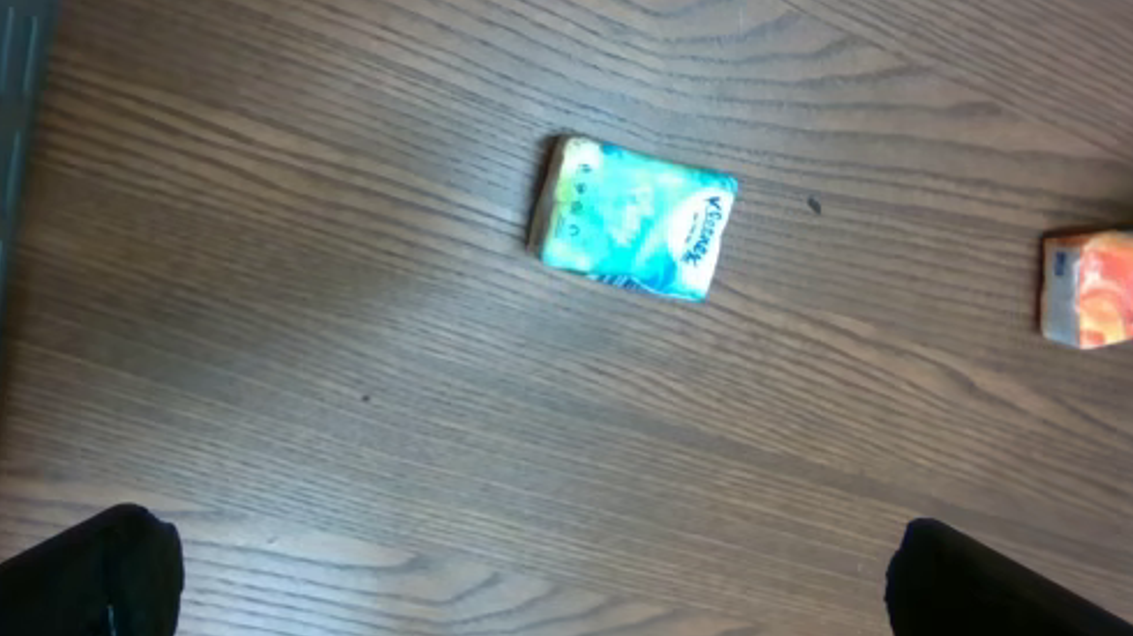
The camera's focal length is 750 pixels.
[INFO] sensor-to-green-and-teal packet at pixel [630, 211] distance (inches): 12
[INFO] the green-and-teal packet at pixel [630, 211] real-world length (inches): 3
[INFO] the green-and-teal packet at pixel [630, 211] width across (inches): 2
